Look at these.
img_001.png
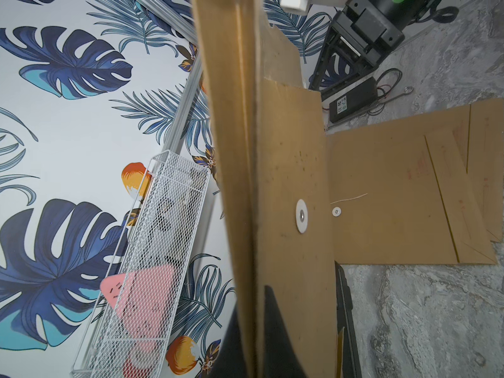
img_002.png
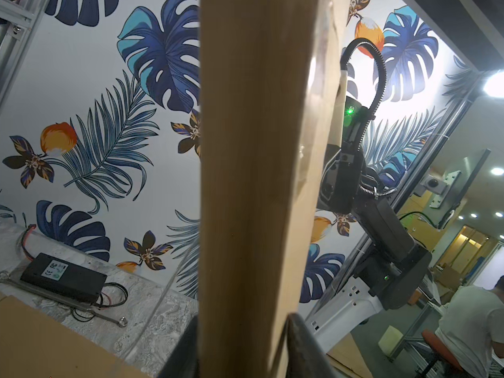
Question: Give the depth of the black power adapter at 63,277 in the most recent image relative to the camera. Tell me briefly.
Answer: Depth: 533 mm.

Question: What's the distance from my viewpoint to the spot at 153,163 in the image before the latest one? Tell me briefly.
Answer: That's 551 mm.

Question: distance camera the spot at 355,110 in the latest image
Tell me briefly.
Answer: That's 318 mm.

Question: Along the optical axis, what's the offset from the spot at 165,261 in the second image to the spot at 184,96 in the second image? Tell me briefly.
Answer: -120 mm, approximately.

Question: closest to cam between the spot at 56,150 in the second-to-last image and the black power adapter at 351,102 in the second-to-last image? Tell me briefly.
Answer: The spot at 56,150 in the second-to-last image, it seems.

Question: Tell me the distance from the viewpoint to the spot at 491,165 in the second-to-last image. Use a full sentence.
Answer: The camera is 340 mm from the spot at 491,165 in the second-to-last image.

